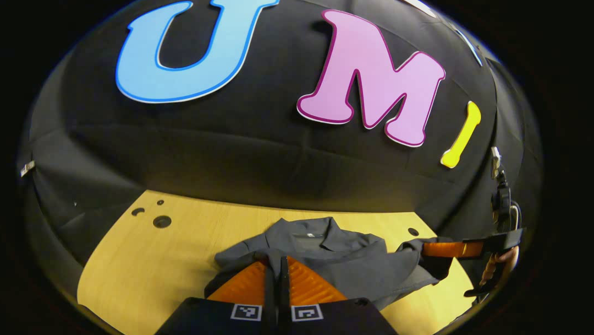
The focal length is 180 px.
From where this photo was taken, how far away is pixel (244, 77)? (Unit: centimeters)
26.5 cm
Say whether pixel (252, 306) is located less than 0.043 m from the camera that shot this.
no
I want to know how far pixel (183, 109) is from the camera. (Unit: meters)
0.275 m
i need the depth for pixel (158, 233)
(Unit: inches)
11.7 in
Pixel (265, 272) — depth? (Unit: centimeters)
10.2 cm
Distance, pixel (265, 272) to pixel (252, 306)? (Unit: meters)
0.044 m
